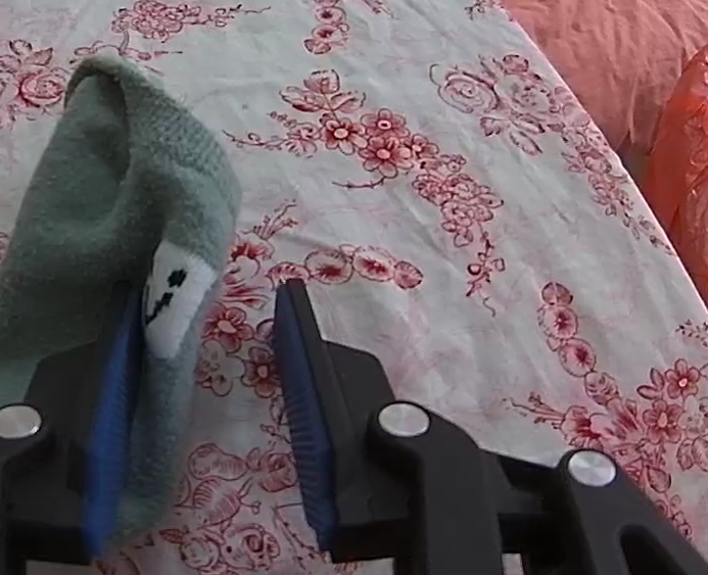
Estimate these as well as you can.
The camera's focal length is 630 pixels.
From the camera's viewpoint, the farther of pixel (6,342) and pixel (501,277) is pixel (501,277).
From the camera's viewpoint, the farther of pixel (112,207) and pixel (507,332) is pixel (507,332).
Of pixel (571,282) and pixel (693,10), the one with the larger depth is pixel (693,10).
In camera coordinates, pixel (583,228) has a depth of sixteen centimetres.
